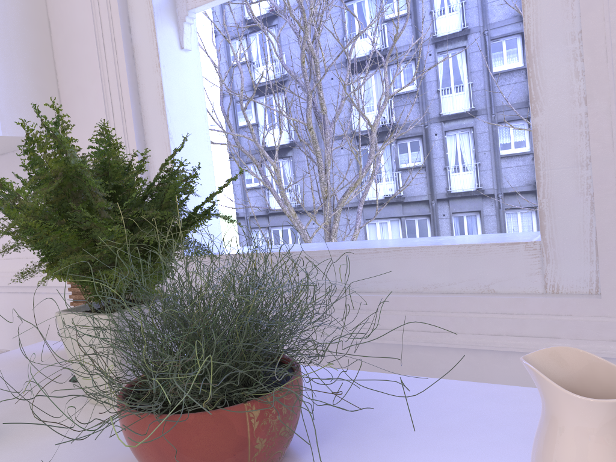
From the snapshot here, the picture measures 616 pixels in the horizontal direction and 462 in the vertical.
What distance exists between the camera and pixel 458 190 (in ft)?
14.7

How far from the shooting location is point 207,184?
5.71 feet

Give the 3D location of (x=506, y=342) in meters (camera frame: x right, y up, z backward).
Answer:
(0.41, -0.23, -1.10)

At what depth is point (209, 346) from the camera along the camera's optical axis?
640 millimetres

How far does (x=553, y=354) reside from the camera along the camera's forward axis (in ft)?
1.77

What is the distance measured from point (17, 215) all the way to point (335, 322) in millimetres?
745

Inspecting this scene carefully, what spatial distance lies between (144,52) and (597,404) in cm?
156

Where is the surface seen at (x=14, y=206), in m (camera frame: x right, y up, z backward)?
(-0.53, 0.05, -0.96)

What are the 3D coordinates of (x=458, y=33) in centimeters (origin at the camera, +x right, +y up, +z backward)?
(122, 160, -434)

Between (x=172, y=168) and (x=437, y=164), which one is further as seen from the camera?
(x=437, y=164)

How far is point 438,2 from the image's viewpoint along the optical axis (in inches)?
173

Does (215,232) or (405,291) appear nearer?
(405,291)

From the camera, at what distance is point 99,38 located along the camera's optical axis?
5.46 feet

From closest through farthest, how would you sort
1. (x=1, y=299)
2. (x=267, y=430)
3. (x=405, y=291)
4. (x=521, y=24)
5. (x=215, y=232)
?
(x=267, y=430), (x=405, y=291), (x=215, y=232), (x=1, y=299), (x=521, y=24)

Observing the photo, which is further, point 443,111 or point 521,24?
point 443,111

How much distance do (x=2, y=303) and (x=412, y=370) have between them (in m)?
1.78

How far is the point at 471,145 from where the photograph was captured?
14.4 feet

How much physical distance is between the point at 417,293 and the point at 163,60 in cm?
103

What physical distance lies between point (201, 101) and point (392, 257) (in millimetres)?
872

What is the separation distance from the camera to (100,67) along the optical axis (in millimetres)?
1669

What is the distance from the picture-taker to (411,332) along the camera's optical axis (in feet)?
3.98

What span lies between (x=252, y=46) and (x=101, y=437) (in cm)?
513

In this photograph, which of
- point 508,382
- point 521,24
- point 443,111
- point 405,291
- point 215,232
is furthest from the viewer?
point 443,111
